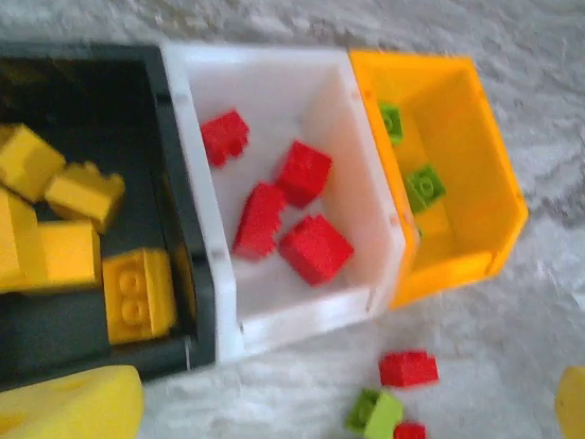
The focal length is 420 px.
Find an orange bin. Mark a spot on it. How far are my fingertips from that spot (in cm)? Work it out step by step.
Where the fingertips would meet: at (348, 390), depth ≈ 9.3 cm
Orange bin: at (476, 180), depth ≈ 35.0 cm
Ahead = object depth − fingertip depth = 35.0 − 9.3 = 25.7 cm
Right of the fingertips ≈ 11.1 cm
Down from the fingertips ≈ -8.0 cm
Total distance = √(ahead² + right² + down²) = √(25.7² + 11.1² + (-8.0)²) = 29.1 cm
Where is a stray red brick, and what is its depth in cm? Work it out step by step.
Pixel: (408, 368)
Edges: (379, 372), (436, 366)
Size in the image = √((436 − 379)² + (372 − 366)²) = 57 px
Actual size ≈ 4.3 cm
Distance from the camera = focal length × actual size / size in the image = 420 × 4.3 / 57 = 31.7 cm
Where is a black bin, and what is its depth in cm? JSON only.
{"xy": [186, 192], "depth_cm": 21.5}
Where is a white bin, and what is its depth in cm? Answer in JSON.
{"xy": [306, 313], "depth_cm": 26.4}
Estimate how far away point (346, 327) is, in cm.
31.9
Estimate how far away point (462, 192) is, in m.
0.366
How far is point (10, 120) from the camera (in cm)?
24.0
